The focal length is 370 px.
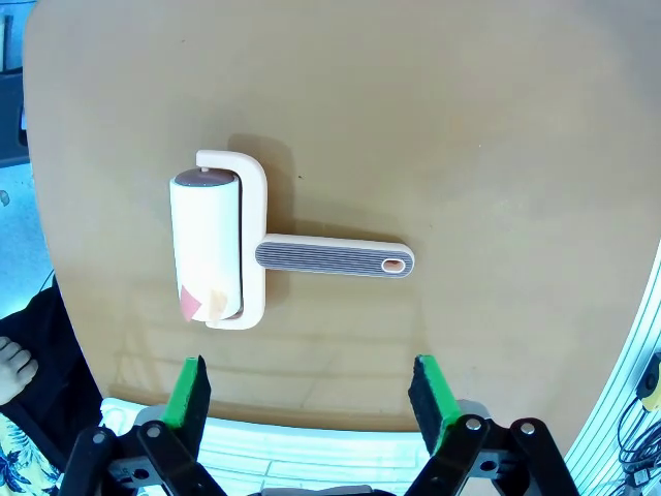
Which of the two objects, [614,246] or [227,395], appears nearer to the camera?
[614,246]

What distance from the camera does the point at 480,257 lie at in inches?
10.49

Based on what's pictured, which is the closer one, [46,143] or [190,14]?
[190,14]

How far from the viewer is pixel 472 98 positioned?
0.723 ft

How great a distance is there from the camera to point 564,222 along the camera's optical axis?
0.805 ft

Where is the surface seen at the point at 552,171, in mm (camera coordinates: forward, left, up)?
(232, -158, 61)

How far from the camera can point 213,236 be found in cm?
23.4

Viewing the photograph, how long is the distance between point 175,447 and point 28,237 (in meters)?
1.512

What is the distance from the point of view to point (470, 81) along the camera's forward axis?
21.6 cm

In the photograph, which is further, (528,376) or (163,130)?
(528,376)

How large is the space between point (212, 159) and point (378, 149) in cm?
11.1

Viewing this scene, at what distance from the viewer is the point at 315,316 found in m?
0.304

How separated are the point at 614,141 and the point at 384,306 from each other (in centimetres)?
22.5

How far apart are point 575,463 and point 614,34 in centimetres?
64.2

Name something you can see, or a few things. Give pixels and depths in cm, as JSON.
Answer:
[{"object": "roller", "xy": [259, 251], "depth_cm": 25.4}]

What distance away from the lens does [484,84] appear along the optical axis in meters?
0.215

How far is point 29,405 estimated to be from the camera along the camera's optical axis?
405 millimetres

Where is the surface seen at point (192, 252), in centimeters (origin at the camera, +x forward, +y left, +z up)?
(23.6, 9.2, 0.2)
